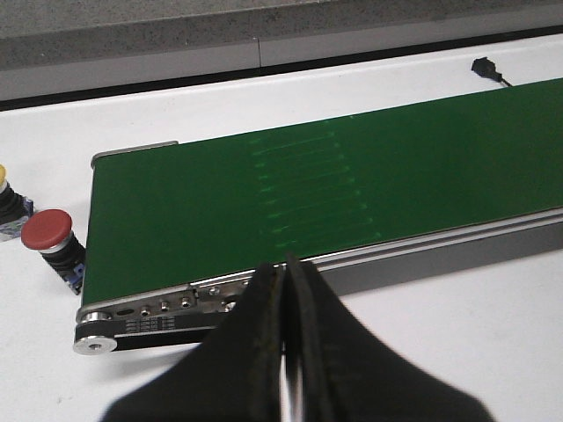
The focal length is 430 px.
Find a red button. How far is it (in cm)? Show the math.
Pixel: (49, 226)
Endpoints: (22, 229), (70, 229)
Size in the image = 70 - 22 = 48 px
Real size ≈ 3.7 cm
Depth = focal length · real size / size in the image = 430 · 3.7 / 48 = 33.1 cm
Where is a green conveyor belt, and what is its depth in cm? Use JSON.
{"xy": [192, 211], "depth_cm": 35.5}
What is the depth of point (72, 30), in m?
0.493
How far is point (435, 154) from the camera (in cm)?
38.5
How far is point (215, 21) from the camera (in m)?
0.514
